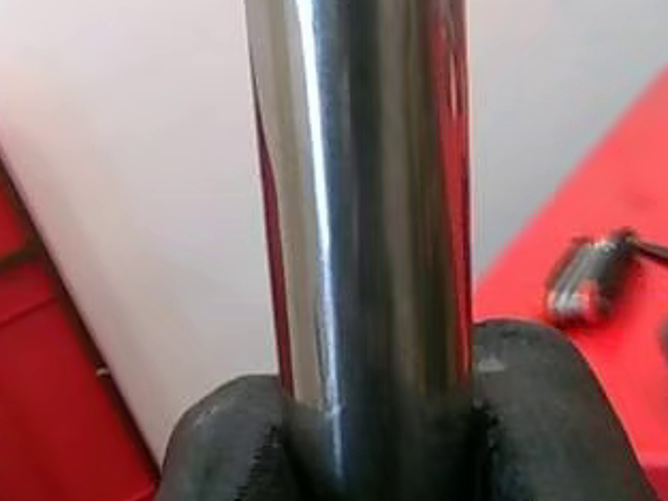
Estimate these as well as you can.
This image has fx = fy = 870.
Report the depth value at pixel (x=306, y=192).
7.3 cm
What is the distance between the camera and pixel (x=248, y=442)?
8.1 cm
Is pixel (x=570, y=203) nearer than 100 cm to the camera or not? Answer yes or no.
yes
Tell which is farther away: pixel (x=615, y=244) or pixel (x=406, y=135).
pixel (x=615, y=244)
